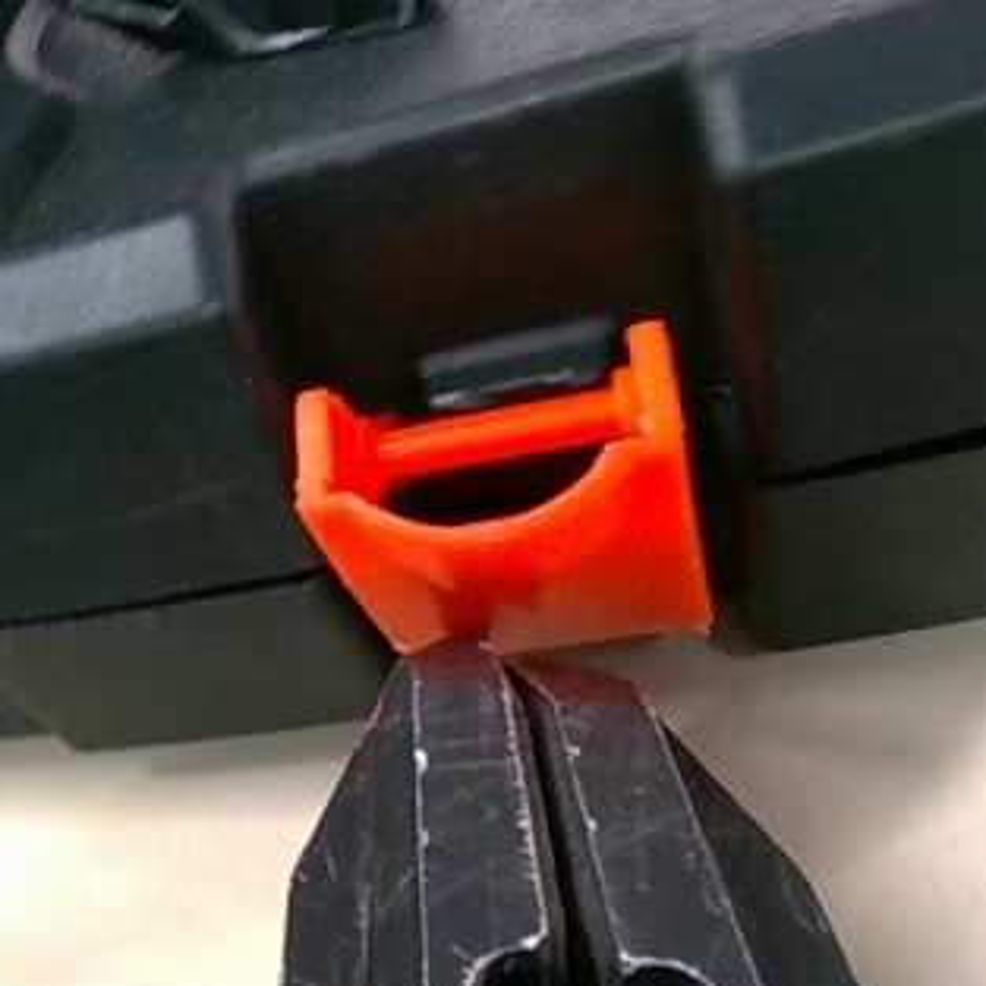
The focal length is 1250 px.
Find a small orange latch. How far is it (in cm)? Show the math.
Location: (524, 527)
Edge pixels: (310, 532), (687, 473)
Apparent span = sqrt((687 - 310)**2 + (532 - 473)**2) = 382 px
True span ~ 2.8 cm
Depth = focal length * true span / apparent span = 1250 * 2.8 / 382 = 9.2 cm
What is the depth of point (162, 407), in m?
0.09
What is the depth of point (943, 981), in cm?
10.2
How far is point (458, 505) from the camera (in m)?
0.10
